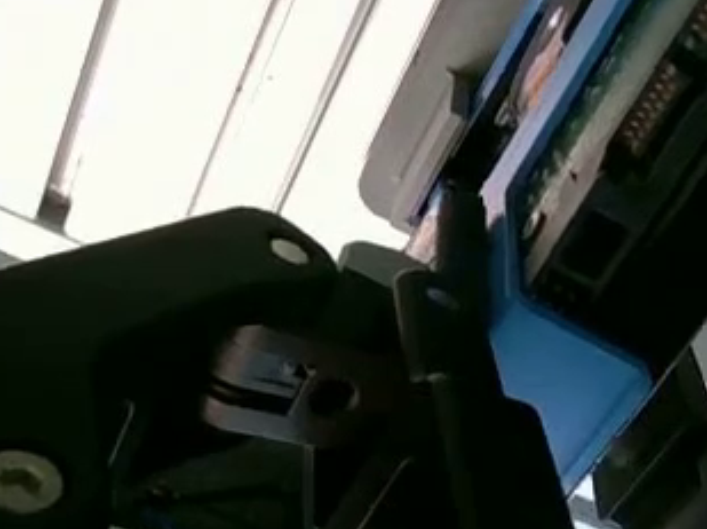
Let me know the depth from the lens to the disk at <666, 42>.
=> 0.103 metres.
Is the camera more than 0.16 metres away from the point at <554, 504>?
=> Nope.
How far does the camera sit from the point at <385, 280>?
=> 0.122 metres.
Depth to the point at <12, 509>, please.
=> 0.067 metres.
